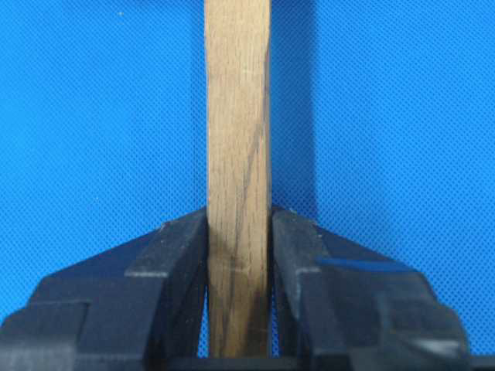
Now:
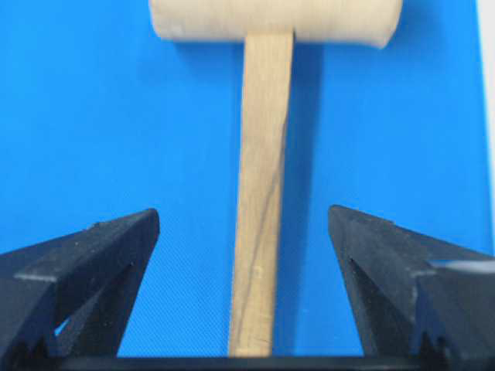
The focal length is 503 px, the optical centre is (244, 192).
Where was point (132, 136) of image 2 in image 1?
[60, 77]
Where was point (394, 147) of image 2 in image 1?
[425, 75]
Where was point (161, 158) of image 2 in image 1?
[102, 106]
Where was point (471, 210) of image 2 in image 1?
out of view
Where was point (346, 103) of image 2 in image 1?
[356, 16]
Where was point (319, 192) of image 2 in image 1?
[325, 143]
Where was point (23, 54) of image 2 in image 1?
out of view
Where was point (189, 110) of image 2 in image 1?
[137, 36]
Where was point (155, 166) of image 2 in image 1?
[94, 118]
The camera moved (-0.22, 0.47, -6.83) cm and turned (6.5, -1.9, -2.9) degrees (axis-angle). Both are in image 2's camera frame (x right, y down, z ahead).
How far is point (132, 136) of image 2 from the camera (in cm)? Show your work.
Same point in image 1: (60, 77)
Lens distortion: small
With the camera's turn undone = (60, 77) rotated by (-6.5, 1.9, 2.9) degrees = (87, 128)
Parallax in x = 87 − 132 = -45 px
Pixels from centre = 87 − 244 = -157 px
Depth = (focal length × move right − pixels from centre × move ahead) ÷ parallax = (503 × (-0.22) − (-157) × (-6.83)) ÷ (-45) = (-110.66 − 1072.31) ÷ (-45) = -1182.97 ÷ (-45) = 26.3 cm
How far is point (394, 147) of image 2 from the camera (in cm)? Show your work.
Same point in image 1: (425, 75)
Lens distortion: small
With the camera's turn undone = (425, 75) rotated by (-6.5, 1.9, 2.9) degrees = (445, 142)
Parallax in x = 445 − 394 = 51 px
Pixels from centre = 445 − 244 = 201 px
Depth = (focal length × move right − pixels from centre × move ahead) ÷ parallax = (503 × (-0.22) − 201 × (-6.83)) ÷ 51 = (-110.66 − (-1372.83)) ÷ 51 = 1262.17 ÷ 51 = 24.7 cm
